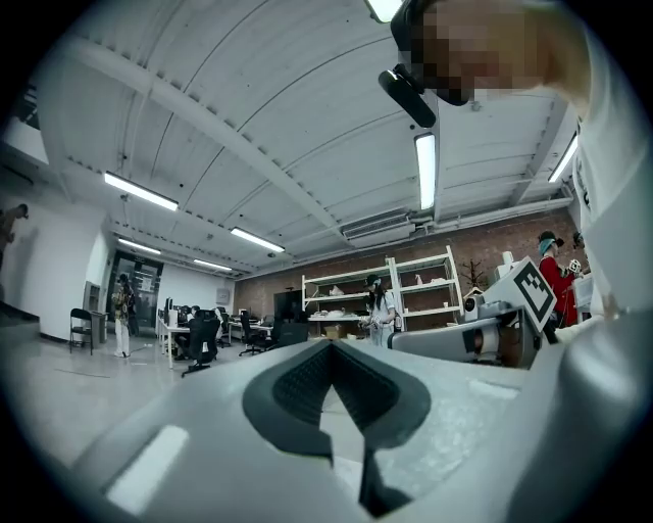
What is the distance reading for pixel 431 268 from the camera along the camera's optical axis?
8.917 ft

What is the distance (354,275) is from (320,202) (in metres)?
1.512

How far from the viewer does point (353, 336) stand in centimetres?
273.3

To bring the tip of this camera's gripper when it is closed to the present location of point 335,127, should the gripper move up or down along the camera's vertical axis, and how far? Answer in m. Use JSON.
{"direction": "up", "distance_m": 1.468}

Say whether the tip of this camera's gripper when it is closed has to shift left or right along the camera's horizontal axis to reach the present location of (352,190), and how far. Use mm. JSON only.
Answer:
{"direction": "right", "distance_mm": 367}

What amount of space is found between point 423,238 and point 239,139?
3.541 meters

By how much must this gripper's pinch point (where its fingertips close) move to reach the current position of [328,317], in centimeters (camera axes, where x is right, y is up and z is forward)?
(-1.9, -108.5, 291.3)

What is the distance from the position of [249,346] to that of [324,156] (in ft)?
16.711

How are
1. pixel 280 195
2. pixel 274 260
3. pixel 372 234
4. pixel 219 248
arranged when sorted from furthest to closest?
pixel 274 260
pixel 219 248
pixel 372 234
pixel 280 195

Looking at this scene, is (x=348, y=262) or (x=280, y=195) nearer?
(x=280, y=195)

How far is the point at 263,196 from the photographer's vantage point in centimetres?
226.4

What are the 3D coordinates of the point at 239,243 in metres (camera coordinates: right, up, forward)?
(-2.385, 0.472, 3.762)

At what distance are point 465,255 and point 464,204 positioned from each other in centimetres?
103.3

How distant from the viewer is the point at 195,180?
65.97 inches

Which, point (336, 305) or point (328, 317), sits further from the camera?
point (336, 305)

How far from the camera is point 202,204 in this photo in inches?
86.34

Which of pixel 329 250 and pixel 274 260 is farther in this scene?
pixel 274 260

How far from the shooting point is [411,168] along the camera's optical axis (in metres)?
1.806

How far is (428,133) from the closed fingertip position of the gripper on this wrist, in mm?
1810

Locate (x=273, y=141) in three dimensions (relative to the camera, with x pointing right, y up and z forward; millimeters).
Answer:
(-615, 1351, 1423)

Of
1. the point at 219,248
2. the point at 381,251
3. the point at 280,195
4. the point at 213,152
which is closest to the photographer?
the point at 213,152

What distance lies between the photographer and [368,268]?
3.465 m

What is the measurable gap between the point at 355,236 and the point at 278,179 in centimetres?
182.0

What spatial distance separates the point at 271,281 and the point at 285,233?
2218mm

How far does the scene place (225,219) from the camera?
2705 mm

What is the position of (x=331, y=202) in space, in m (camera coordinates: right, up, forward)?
(0.043, 1.005, 2.542)

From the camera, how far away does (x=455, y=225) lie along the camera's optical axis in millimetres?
2460
